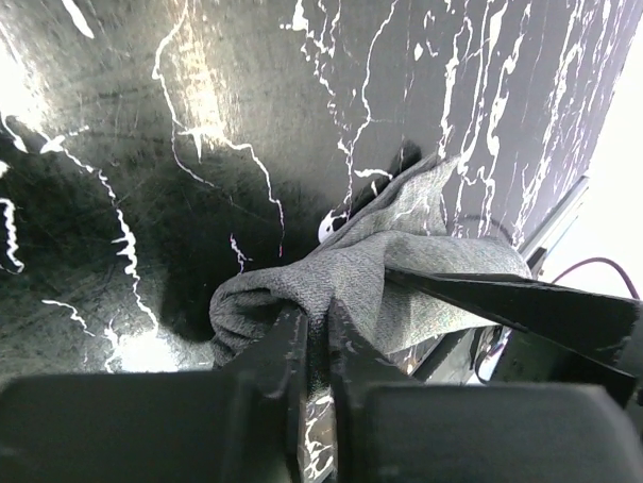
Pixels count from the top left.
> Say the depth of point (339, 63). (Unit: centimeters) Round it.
About 15 cm
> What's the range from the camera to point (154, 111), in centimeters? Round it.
About 11 cm
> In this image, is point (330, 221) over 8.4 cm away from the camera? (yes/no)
Yes
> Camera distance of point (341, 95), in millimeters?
About 162 mm
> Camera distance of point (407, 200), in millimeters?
About 224 mm
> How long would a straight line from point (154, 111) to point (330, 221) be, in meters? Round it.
About 0.09 m
